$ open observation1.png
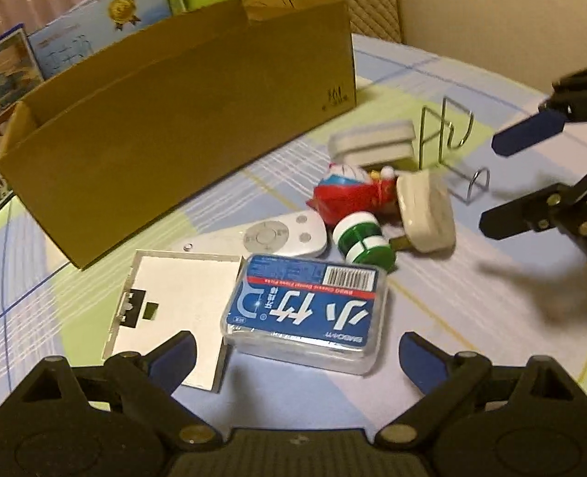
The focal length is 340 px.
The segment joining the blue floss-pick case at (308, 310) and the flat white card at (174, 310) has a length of 4 in.
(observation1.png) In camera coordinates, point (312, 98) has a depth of 13 in.
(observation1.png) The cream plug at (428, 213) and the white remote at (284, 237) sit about 4 in from each other.
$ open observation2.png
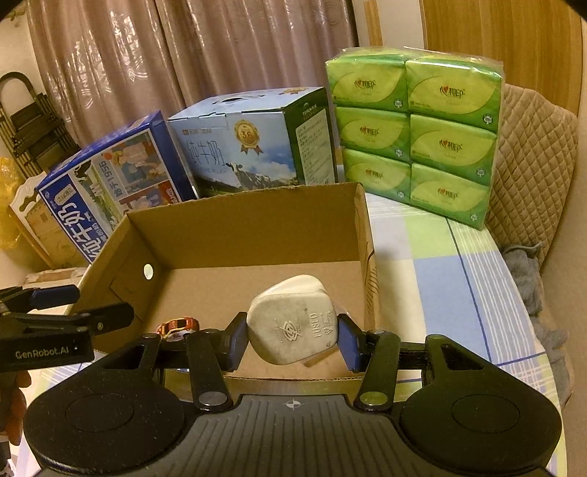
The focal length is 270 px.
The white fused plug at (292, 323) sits 5 in from the camera.
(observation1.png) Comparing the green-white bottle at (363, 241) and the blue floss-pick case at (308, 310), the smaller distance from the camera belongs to the blue floss-pick case.
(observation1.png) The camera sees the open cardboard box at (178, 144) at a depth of 10 in.
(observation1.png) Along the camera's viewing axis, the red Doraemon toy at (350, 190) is 9 in out.
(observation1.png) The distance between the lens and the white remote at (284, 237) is 9 in.
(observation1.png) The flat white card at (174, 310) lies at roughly 8 in from the camera.
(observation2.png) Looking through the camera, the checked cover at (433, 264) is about 14 in away.
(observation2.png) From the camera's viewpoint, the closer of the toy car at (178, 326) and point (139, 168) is the toy car at (178, 326).
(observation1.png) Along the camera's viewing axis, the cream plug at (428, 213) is 8 in out.
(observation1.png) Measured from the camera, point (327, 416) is 6 in away.
